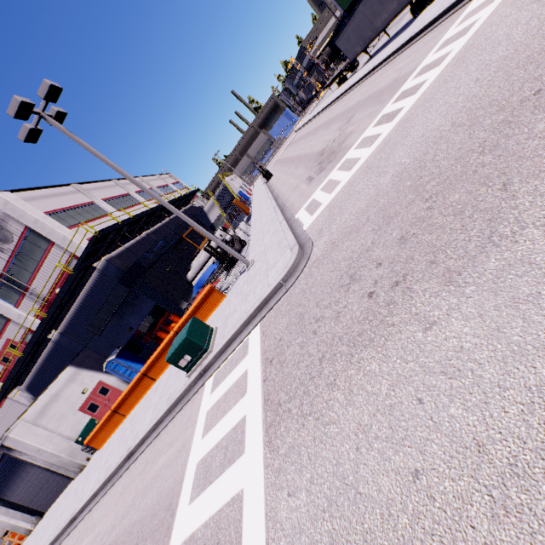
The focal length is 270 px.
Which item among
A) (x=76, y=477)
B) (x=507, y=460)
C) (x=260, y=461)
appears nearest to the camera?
(x=507, y=460)

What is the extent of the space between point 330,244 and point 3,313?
2701cm

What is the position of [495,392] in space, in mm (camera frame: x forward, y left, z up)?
(2469, -2017, -1092)

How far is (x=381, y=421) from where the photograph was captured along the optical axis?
3.20 m

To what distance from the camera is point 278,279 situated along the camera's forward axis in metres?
8.38

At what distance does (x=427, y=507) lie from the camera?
2.37 metres

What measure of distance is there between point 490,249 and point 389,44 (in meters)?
23.5

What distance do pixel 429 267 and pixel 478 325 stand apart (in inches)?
49.3

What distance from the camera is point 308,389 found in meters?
4.59

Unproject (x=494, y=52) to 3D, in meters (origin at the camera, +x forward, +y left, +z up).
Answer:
(6.43, -5.23, 5.19)

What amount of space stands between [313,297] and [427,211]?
9.57 feet

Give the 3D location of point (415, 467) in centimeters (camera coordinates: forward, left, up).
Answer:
(263, -138, -189)

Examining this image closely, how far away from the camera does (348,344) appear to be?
14.6 feet

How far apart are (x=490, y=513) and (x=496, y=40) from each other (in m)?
9.63

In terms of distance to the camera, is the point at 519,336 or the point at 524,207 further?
the point at 524,207

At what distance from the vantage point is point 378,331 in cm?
409

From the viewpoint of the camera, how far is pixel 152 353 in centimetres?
2389

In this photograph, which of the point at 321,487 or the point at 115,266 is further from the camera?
the point at 115,266

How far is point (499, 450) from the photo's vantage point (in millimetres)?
2215

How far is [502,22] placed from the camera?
7023 mm

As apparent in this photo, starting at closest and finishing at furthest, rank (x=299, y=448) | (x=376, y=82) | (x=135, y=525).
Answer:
(x=299, y=448) → (x=135, y=525) → (x=376, y=82)

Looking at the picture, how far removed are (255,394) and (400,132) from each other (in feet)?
27.7

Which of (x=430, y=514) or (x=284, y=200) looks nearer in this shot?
(x=430, y=514)
